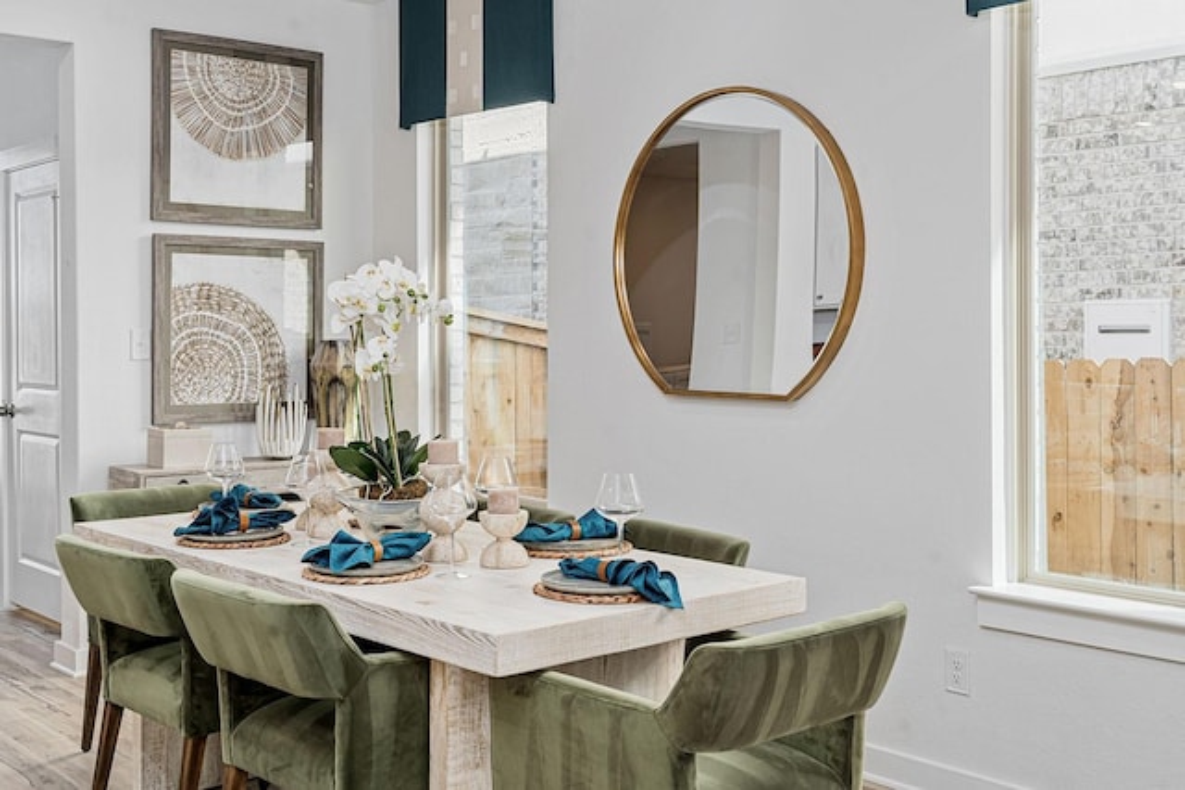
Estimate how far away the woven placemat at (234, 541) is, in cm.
314.6
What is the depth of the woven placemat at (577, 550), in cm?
298.0
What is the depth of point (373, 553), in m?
2.83
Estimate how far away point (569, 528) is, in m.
3.05
